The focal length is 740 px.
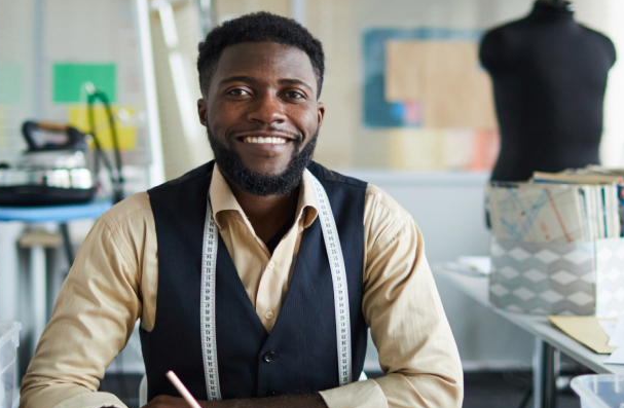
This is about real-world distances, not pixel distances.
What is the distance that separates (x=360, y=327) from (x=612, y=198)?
31.6 inches

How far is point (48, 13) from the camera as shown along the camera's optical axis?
3855 millimetres

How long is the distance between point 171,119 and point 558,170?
5.17ft

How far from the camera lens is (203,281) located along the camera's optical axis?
4.30 feet

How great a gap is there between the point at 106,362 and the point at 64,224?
1924 mm

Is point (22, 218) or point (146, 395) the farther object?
point (22, 218)

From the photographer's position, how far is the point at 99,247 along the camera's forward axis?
1.33 meters

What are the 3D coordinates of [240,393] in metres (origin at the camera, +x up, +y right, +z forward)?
(-0.34, -0.13, 1.33)

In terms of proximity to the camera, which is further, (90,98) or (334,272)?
(90,98)

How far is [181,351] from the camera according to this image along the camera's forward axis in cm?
133

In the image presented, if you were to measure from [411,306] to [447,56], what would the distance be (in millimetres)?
2948

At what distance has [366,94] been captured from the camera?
4.04 metres

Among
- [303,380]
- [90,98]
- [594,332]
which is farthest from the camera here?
[90,98]

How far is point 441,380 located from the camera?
1249 mm

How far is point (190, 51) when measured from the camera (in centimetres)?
329

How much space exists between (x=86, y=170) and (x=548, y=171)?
1.73 metres

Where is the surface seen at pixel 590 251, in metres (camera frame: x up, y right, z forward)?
(-0.12, 0.68, 1.80)

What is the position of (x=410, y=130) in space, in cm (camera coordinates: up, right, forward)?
(40, 54, 406)

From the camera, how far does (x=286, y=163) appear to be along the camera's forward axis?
140cm

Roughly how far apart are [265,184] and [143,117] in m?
2.66

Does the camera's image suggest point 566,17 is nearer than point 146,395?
No

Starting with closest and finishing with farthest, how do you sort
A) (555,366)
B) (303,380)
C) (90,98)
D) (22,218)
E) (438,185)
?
(303,380)
(555,366)
(22,218)
(90,98)
(438,185)

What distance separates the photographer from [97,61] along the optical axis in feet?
12.8
